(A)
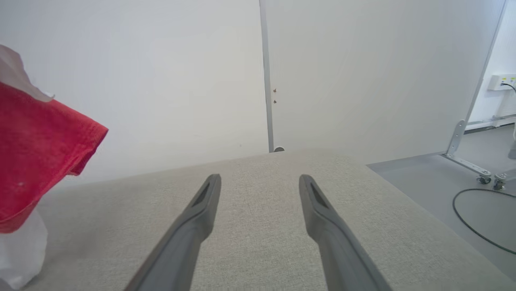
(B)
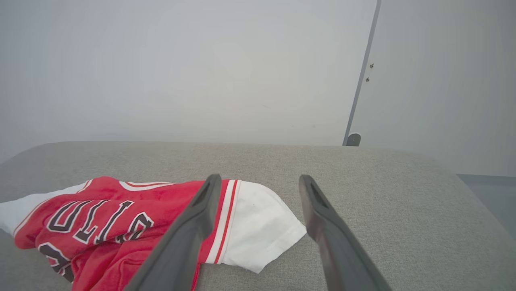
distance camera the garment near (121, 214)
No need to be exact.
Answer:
about 22 cm
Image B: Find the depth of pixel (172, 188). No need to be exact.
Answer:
about 26 cm
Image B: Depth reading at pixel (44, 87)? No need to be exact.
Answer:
about 62 cm
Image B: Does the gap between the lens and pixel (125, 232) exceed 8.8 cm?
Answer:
yes
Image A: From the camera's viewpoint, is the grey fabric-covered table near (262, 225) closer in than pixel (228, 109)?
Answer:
yes
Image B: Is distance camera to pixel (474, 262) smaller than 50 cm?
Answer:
yes
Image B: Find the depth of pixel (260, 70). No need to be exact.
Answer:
about 54 cm
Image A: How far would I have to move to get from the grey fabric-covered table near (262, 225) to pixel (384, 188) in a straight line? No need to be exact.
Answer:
about 24 cm
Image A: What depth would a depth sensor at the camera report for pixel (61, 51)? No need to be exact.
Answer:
about 48 cm
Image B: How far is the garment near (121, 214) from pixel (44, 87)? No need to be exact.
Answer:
about 72 cm
